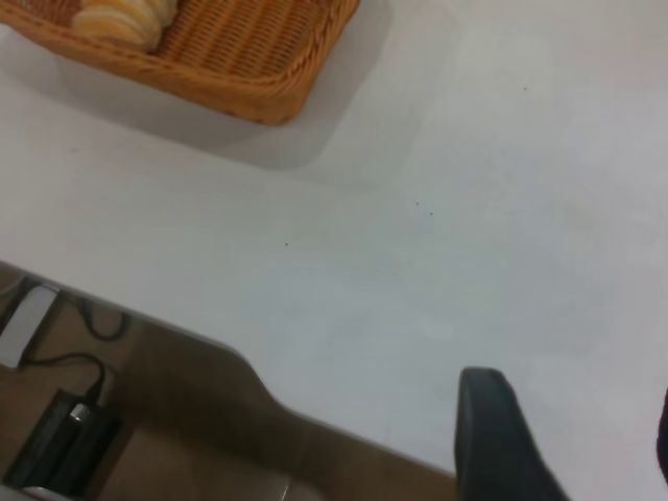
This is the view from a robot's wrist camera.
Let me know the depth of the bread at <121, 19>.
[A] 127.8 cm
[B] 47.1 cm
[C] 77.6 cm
B
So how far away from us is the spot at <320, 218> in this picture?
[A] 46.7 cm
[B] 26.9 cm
A
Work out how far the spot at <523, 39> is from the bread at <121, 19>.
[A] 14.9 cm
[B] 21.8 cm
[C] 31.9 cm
C
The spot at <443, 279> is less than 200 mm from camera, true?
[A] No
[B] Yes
A
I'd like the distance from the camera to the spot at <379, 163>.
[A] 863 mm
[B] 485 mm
B
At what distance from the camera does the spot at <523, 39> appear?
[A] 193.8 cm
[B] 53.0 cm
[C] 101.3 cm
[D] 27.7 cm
B
